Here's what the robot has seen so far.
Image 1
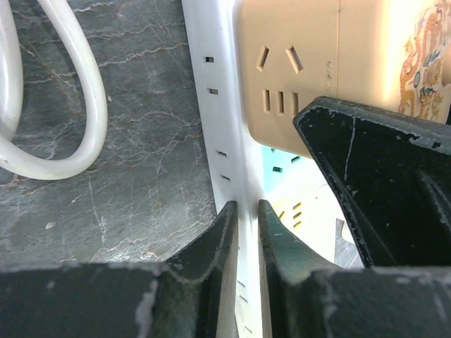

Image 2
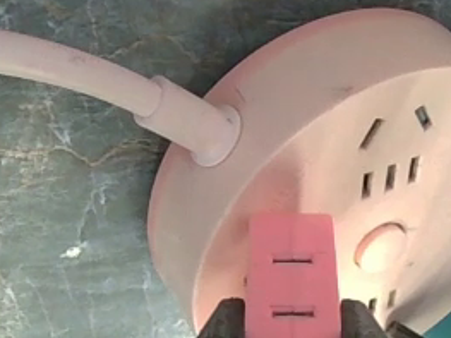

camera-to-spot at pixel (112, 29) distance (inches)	6.2
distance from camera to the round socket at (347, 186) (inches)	6.3
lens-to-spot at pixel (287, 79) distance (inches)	6.1
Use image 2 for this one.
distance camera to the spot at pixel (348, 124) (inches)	5.9
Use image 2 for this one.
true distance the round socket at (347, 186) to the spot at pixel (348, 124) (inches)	0.6
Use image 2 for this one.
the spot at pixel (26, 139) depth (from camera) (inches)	6.4
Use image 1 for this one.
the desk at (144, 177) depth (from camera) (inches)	5.5
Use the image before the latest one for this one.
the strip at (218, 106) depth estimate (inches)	5.2
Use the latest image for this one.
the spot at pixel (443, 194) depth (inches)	6.9
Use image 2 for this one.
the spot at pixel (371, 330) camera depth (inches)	4.7
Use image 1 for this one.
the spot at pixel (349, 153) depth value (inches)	3.1
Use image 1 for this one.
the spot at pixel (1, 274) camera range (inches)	1.4
